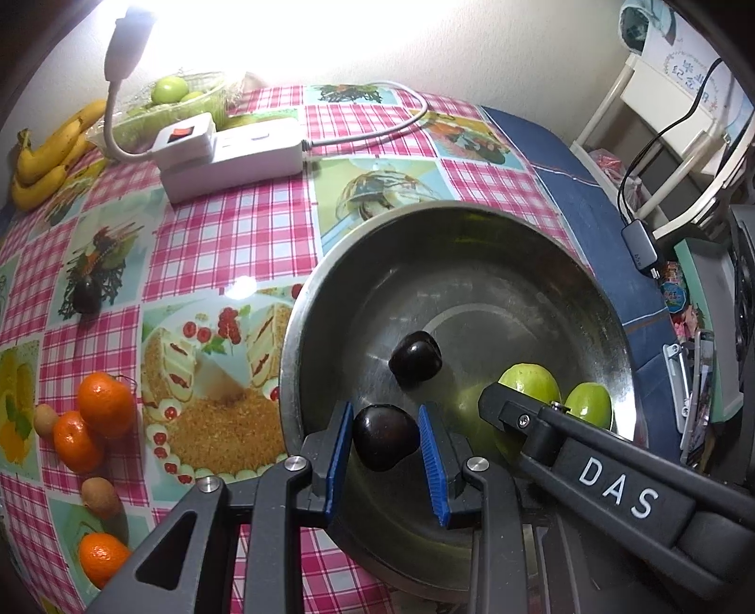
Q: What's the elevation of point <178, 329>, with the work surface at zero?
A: ~0.000 meters
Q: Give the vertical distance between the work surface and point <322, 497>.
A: ~0.067 meters
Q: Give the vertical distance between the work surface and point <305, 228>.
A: ~0.000 meters
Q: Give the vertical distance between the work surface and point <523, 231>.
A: ~0.029 meters
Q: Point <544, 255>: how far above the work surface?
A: ~0.023 meters
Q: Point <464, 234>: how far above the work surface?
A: ~0.018 meters
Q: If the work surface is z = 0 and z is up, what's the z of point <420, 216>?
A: ~0.030 meters
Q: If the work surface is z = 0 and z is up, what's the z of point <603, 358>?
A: ~0.016 meters
